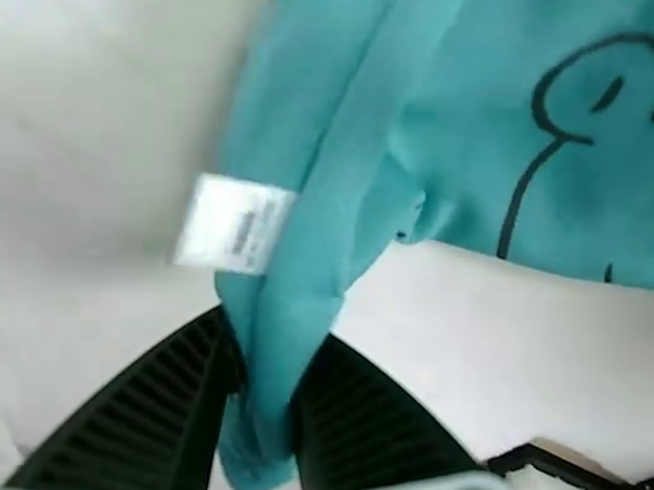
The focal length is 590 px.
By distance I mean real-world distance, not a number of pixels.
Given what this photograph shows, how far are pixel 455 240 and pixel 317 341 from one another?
0.064m

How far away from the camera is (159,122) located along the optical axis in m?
0.138

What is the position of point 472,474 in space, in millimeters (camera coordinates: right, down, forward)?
(20, 31, 83)

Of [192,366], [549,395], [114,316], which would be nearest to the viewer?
[192,366]

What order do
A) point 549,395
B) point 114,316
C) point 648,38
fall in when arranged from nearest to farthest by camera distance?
point 648,38 → point 114,316 → point 549,395

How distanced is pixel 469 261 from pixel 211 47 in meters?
0.094

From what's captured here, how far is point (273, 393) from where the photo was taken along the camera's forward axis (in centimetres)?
11.3

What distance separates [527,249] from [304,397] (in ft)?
0.267

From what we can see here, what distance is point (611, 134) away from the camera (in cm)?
14.5

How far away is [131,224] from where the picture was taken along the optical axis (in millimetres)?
153

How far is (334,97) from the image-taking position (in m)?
0.107

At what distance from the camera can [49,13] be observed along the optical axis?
121 millimetres

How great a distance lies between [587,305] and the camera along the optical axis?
191 millimetres

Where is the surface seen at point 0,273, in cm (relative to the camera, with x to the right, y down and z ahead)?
(-8.8, 0.8, 15.6)

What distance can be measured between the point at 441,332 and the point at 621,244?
0.189ft

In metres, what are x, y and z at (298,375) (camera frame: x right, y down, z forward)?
(-0.005, 0.024, 0.111)

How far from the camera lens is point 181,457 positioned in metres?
0.088

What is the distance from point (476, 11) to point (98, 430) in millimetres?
107

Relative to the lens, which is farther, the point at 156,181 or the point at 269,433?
the point at 156,181

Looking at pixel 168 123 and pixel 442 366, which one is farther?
pixel 442 366

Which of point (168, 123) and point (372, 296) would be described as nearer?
point (168, 123)

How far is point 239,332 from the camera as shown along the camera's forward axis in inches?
4.60

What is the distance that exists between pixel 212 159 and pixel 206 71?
0.87 inches
